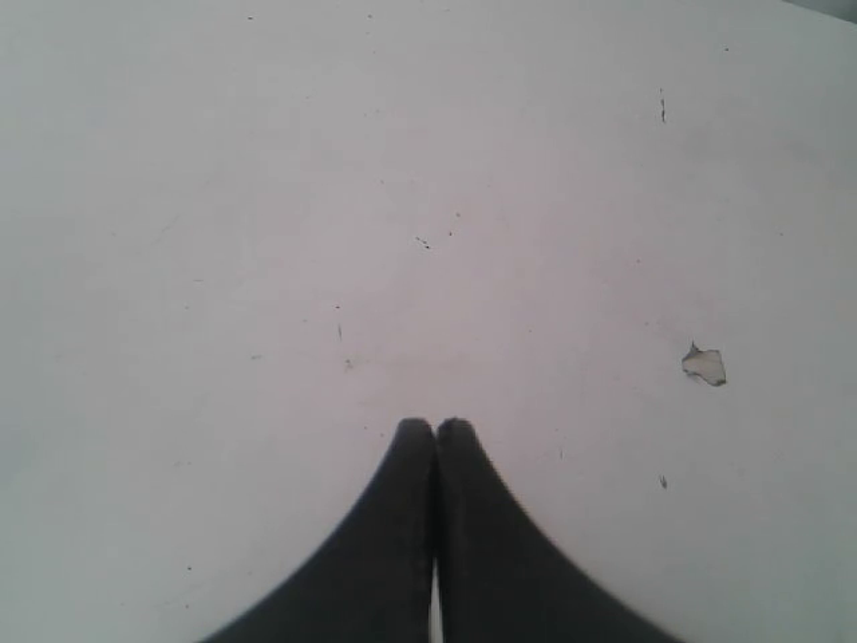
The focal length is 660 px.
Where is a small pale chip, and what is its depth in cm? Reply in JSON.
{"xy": [703, 363], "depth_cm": 30.8}
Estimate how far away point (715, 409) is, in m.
0.292
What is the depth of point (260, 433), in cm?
24.1
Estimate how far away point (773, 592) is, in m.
0.241
